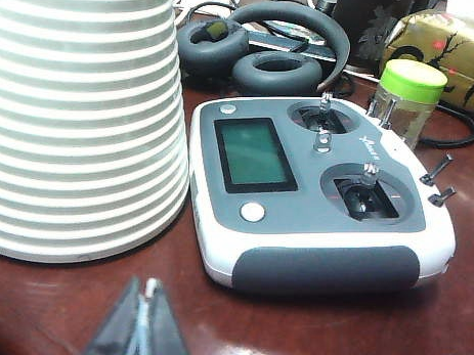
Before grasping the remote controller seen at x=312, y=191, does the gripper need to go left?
No

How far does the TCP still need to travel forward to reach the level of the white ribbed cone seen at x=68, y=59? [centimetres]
Approx. 15.1 centimetres

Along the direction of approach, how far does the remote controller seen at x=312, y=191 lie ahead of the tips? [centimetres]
Approx. 15.8 centimetres

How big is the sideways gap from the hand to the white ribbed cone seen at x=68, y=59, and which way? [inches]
Left 2.1 inches

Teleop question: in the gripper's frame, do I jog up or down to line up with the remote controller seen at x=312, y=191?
Down

